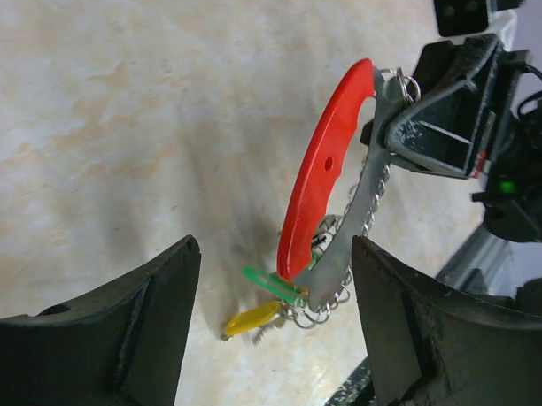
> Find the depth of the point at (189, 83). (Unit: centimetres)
about 25.8cm
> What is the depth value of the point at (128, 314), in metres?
about 0.079m
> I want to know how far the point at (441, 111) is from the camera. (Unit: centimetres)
about 23.4cm
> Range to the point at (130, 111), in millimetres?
about 225mm
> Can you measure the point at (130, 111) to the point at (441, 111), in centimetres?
about 20.8cm
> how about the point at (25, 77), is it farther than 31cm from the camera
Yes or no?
no
